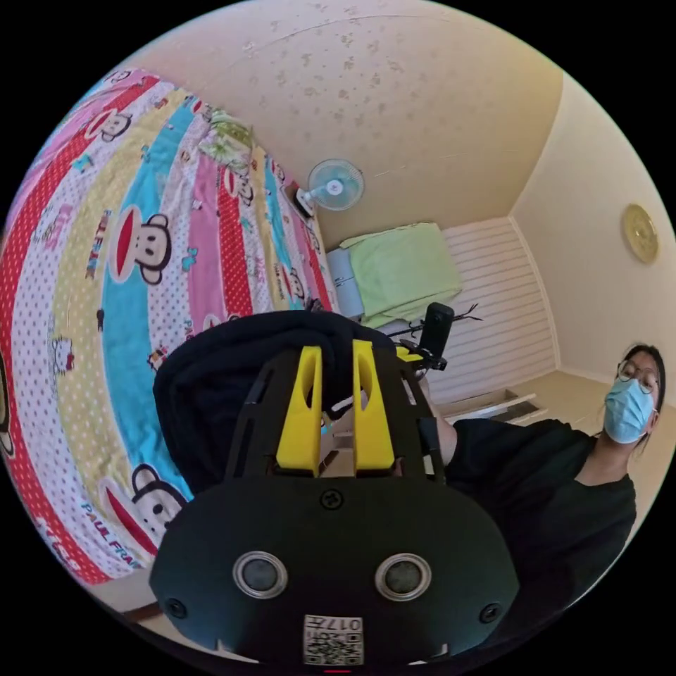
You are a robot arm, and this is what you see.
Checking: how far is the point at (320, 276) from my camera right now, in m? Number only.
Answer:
0.93
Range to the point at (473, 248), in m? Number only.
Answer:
1.60
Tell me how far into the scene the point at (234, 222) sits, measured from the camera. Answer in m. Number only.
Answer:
0.46
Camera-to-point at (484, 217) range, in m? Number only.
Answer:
1.49
